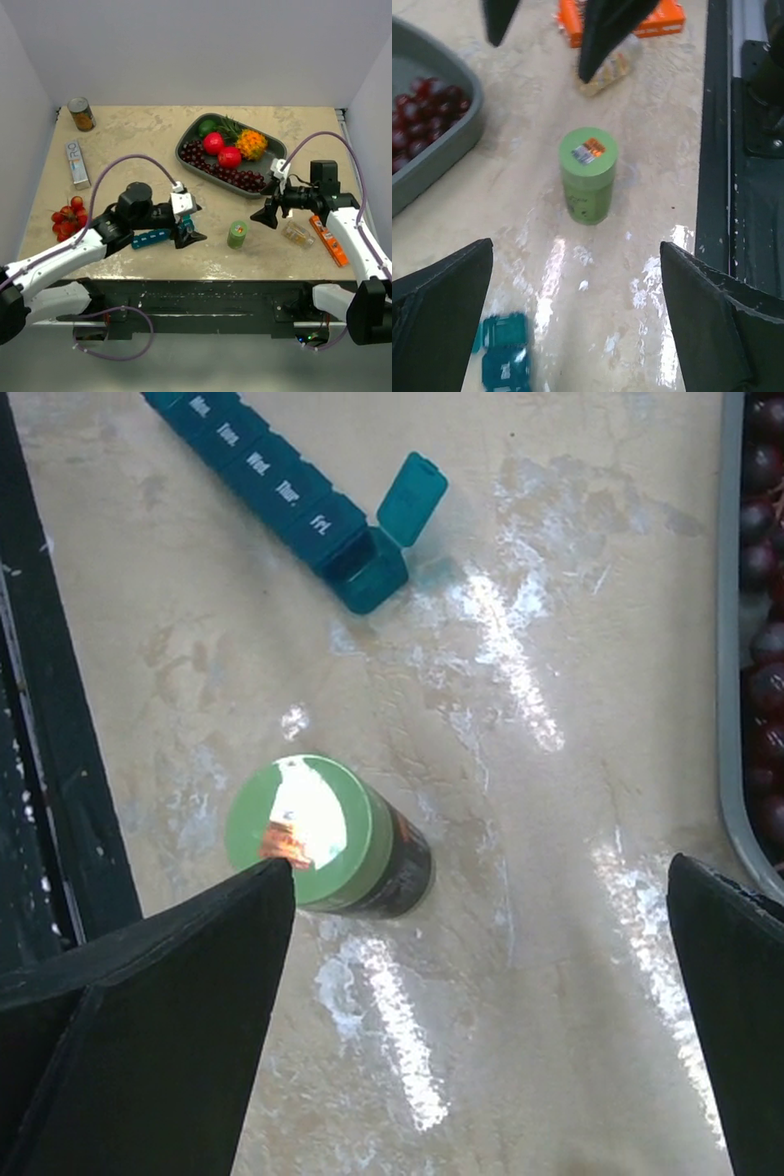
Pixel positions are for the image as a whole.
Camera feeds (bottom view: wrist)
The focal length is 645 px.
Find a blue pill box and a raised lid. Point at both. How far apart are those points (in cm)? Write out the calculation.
Blue pill box: at (268, 467), depth ≈ 34.1 cm
Raised lid: at (410, 492), depth ≈ 31.4 cm
Offset in the image plane ≈ 8.4 cm
Depth offset = 34.1 − 31.4 = 2.7 cm
Distance = √(offset in the image plane² + depth offset²) = √(8.4² + 2.7²) = 8.8 cm
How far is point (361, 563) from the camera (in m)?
0.33
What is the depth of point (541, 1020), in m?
0.28
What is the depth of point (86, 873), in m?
0.32
